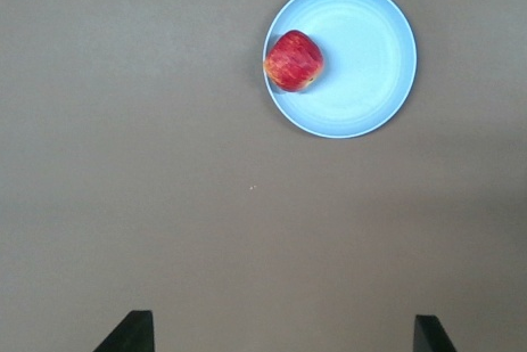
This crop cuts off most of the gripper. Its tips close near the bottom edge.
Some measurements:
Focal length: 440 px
the apple located at x=294, y=60 observed depth	53.2 centimetres.
